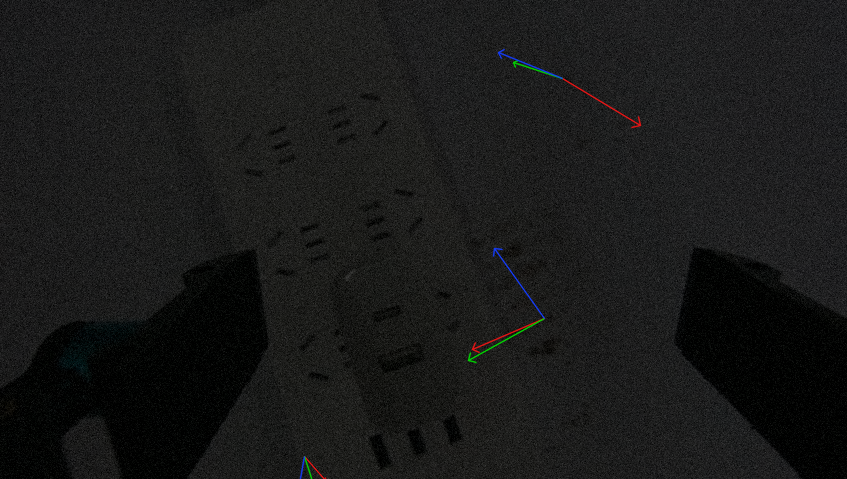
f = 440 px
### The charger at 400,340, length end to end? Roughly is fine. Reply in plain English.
The estimated length of the charger at 400,340 is 7cm.

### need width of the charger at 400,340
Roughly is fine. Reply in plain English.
The width of the charger at 400,340 is 4cm.

